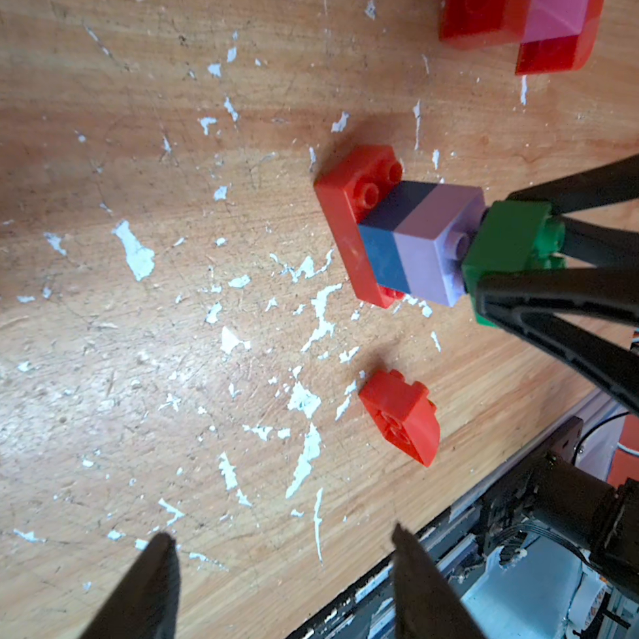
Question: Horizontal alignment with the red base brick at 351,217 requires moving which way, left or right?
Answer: right

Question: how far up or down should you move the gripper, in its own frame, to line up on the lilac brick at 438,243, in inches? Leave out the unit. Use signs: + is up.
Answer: 1.4

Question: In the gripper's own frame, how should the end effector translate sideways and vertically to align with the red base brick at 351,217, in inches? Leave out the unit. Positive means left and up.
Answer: (-1.2, 1.4)

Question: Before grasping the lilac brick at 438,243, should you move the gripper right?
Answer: Yes.

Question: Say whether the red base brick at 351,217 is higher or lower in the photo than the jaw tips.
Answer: Higher.

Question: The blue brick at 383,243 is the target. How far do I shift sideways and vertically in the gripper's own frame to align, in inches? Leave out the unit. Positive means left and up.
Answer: (-1.7, 1.1)

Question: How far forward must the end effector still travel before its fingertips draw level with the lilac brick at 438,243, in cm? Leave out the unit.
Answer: 8.8

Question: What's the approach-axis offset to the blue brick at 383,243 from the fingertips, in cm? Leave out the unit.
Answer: 10.7

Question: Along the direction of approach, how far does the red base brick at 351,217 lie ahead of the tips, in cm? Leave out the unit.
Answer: 11.6

